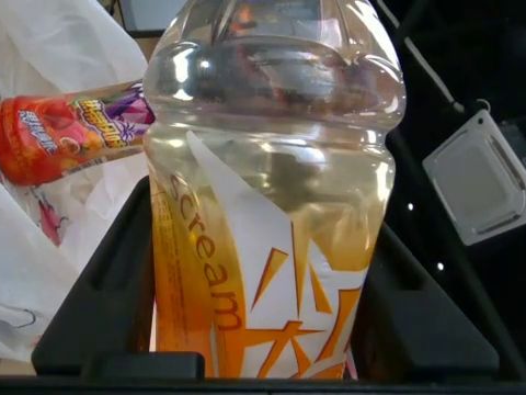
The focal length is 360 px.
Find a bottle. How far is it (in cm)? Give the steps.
Position in the image: (59, 133)
Edge pixels: (66, 95), (76, 170)
Apparent span = √((76 - 66)² + (170 - 95)²) = 76 px
Physical span ≈ 5.3 cm
Distance from the camera = focal length · physical span / apparent span = 360 · 5.3 / 76 = 25.1 cm
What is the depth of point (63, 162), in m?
0.254
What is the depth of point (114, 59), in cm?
33.3
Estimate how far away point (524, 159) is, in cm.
225.4
